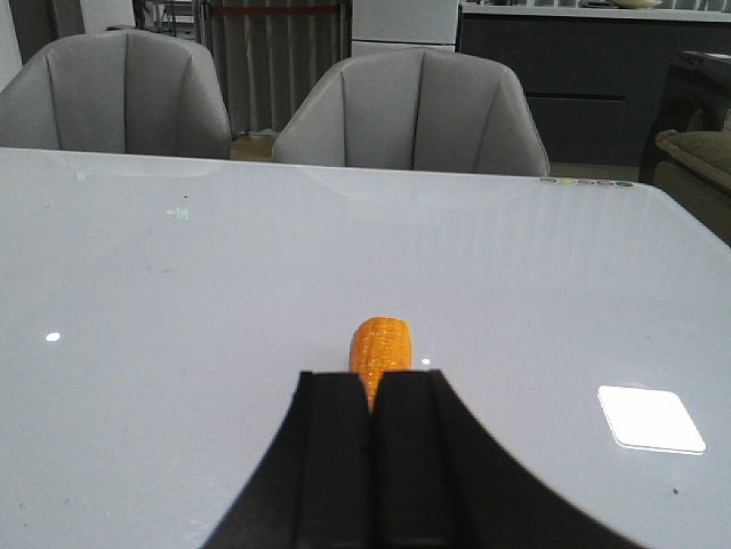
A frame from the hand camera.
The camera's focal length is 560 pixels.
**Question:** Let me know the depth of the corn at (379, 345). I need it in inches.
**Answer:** ~14.8 in.

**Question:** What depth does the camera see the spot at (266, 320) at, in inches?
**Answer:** ~18.9 in.

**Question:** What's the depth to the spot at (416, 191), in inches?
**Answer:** ~31.7 in.

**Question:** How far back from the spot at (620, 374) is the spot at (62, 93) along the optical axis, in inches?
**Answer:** ~28.4 in.

